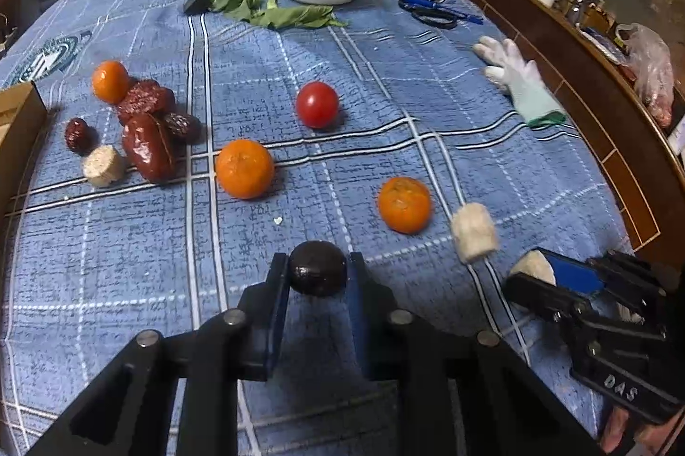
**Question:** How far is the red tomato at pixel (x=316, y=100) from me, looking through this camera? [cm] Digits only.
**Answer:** 17.8

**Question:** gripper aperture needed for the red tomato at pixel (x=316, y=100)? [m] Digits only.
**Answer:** 0.027

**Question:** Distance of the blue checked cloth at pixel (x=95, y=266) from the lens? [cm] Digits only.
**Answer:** 12.2

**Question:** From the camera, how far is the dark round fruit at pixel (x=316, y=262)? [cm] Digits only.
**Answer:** 11.1

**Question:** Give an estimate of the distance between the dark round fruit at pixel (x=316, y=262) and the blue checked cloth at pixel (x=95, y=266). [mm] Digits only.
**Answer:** 122

